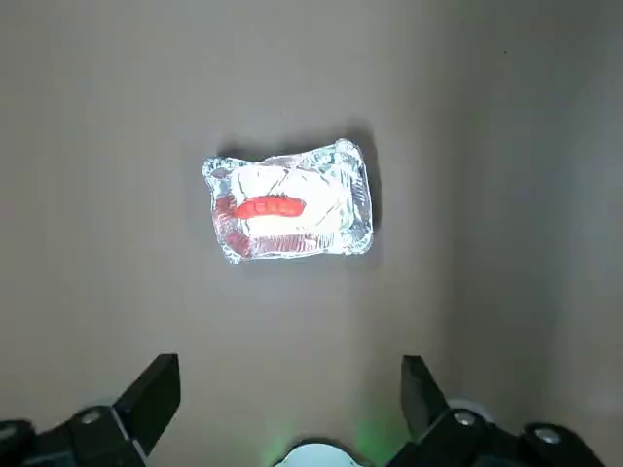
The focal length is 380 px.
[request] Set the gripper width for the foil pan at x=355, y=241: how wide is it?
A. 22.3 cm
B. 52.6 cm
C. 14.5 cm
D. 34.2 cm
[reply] C
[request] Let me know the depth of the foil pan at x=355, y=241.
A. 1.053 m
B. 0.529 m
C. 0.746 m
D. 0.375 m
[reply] B
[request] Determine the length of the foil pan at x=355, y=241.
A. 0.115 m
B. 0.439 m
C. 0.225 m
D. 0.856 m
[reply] C
